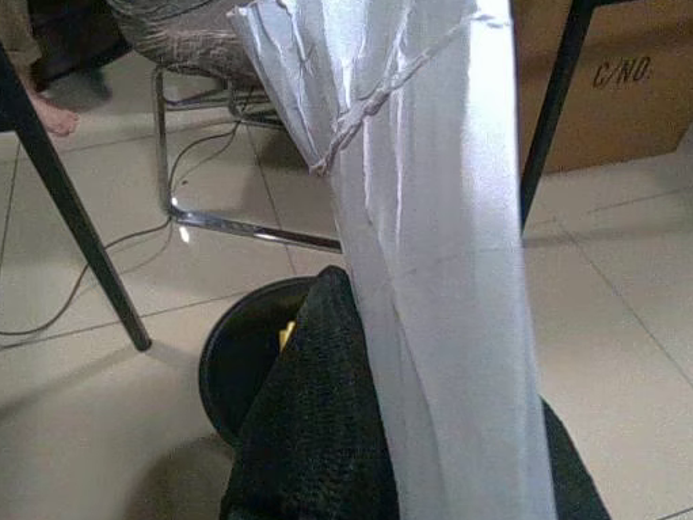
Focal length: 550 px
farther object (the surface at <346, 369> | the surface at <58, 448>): the surface at <58, 448>
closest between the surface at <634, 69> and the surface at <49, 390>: the surface at <49, 390>
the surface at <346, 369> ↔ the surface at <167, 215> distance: 44.8 inches
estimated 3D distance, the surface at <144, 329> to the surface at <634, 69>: 39.5 inches
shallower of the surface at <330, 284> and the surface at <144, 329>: the surface at <330, 284>
